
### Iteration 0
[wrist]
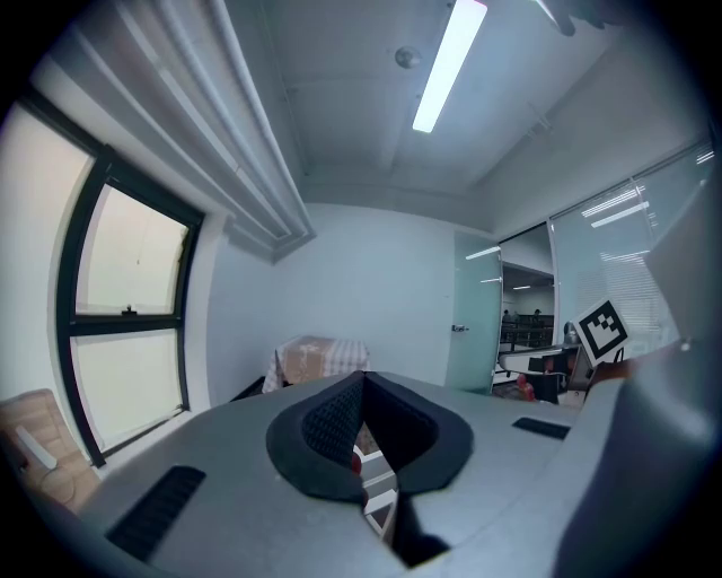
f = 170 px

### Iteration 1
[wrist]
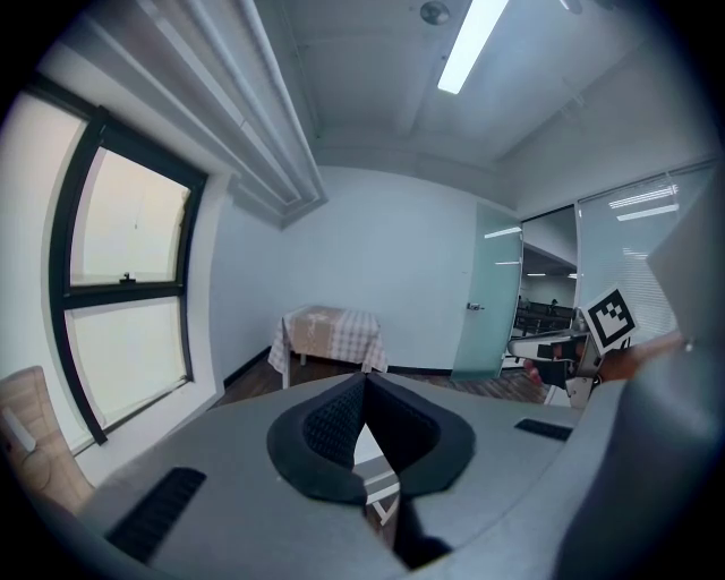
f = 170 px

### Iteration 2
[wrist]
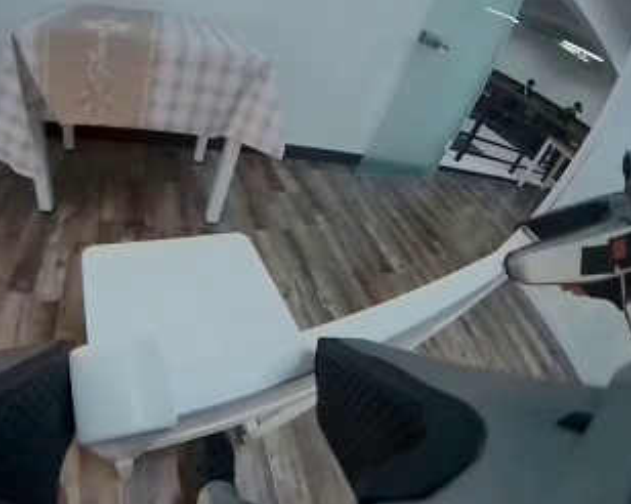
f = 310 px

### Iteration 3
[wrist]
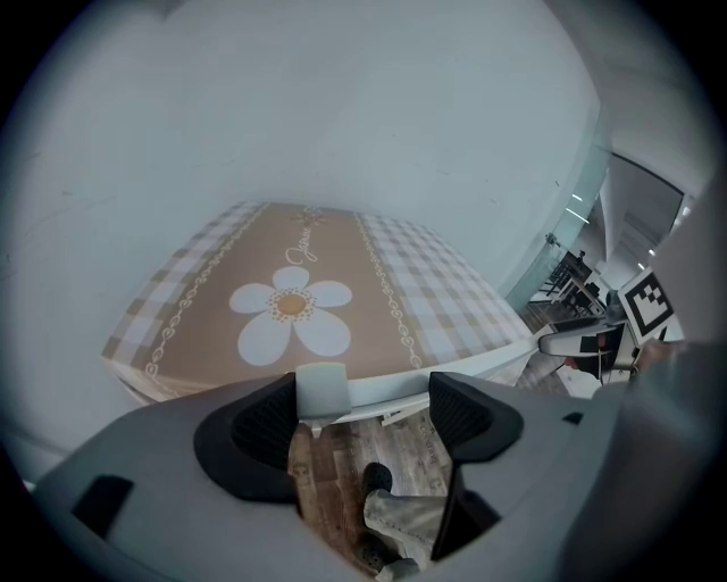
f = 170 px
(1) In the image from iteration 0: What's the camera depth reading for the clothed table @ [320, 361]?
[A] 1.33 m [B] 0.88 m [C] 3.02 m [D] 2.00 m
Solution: [A] 1.33 m
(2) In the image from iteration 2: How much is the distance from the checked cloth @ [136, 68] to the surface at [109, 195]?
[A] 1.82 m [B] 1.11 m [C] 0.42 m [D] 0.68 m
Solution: [D] 0.68 m
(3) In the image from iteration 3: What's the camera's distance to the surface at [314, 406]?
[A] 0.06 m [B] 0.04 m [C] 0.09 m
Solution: [C] 0.09 m
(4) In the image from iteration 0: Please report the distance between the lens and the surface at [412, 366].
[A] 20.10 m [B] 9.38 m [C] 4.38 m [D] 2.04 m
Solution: [D] 2.04 m
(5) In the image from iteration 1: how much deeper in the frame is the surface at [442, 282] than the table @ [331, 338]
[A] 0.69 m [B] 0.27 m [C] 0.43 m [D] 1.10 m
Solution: [A] 0.69 m
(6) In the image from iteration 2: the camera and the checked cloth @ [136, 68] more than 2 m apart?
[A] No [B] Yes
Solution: [A] No
